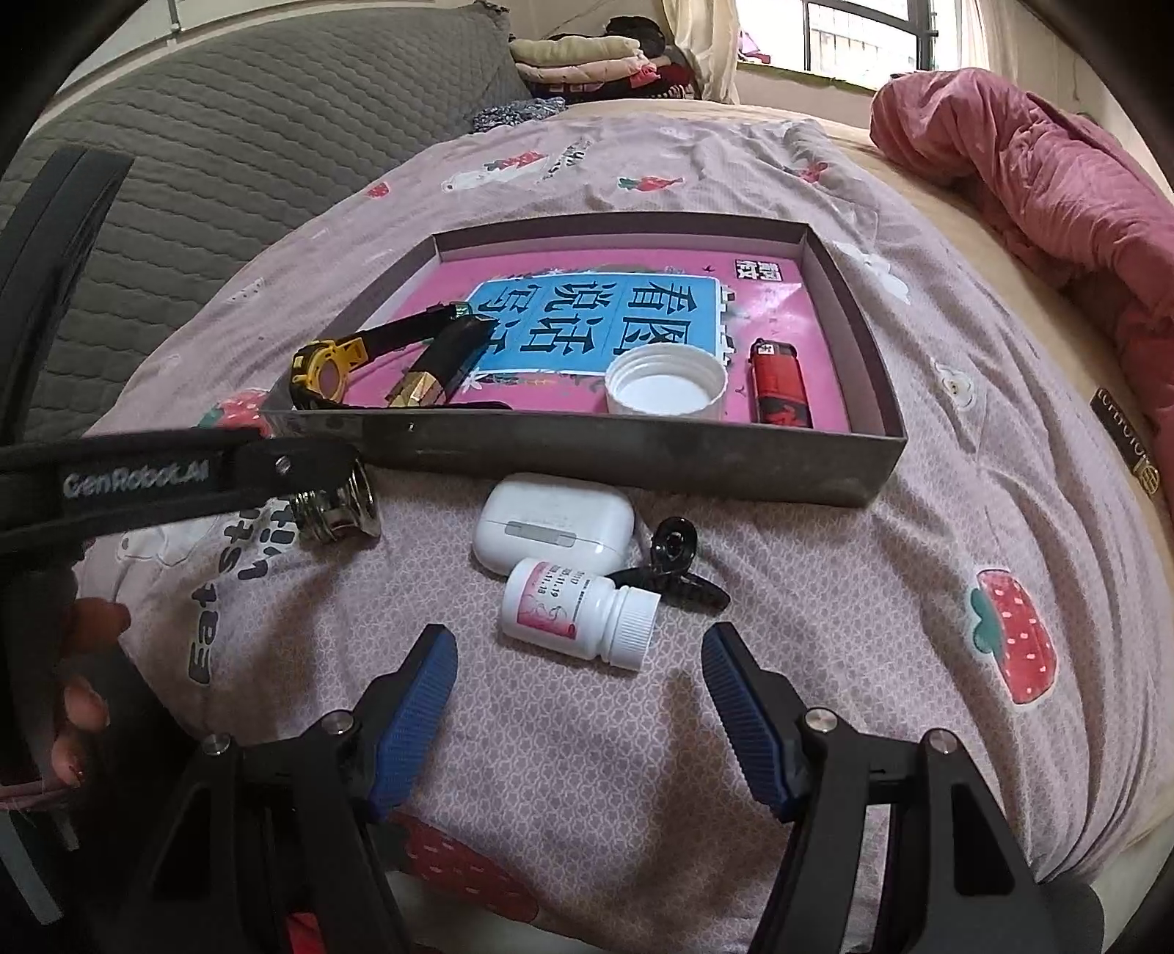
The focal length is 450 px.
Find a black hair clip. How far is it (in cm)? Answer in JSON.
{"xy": [666, 574], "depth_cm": 14.5}
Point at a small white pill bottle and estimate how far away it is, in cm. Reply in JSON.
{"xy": [569, 610], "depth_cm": 13.1}
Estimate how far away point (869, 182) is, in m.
0.33
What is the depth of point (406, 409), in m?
0.17
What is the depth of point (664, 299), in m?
0.24
